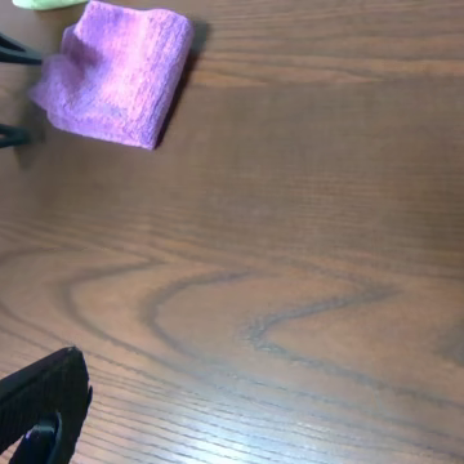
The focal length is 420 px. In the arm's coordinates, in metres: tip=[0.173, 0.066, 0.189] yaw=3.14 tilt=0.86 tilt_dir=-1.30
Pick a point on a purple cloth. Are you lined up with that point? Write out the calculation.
Purple cloth: pixel (103, 90)
Going straight down, the gripper lands at: (378, 395)
Offset right in the image ≈ -0.248 m
Offset up in the image ≈ 0.288 m
Image right, in the arm's axes = (cos(yaw), sin(yaw)) = (cos(3.14), sin(3.14)) = (-1.000, 0.002)
Image up, in the arm's axes = (-sin(yaw), cos(yaw)) = (-0.002, -1.000)
Move = offset right × image right + offset up × image up = -0.248 × (-1.000, 0.002) + 0.288 × (-0.002, -1.000) = (0.247, -0.288) m
Goal = tip + move = (0.173, 0.066) + (0.247, -0.288) = (0.420, -0.222) m
Length of the move = √(0.247² + (-0.288)²) = 0.379 m
Lined up (within 0.02 m)? 0.379 ≥ 0.02, so no
